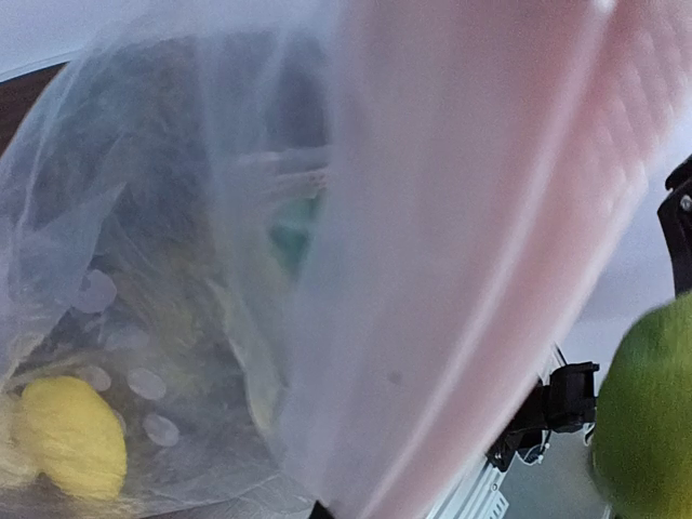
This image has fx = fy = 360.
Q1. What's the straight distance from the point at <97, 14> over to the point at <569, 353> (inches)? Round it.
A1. 38 in

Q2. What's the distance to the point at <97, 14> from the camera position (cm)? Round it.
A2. 30 cm

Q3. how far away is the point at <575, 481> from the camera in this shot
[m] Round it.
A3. 0.53 m

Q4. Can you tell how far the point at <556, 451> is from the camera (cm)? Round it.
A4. 53 cm

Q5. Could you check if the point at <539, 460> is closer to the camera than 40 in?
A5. Yes

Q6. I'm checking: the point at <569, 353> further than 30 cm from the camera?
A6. Yes

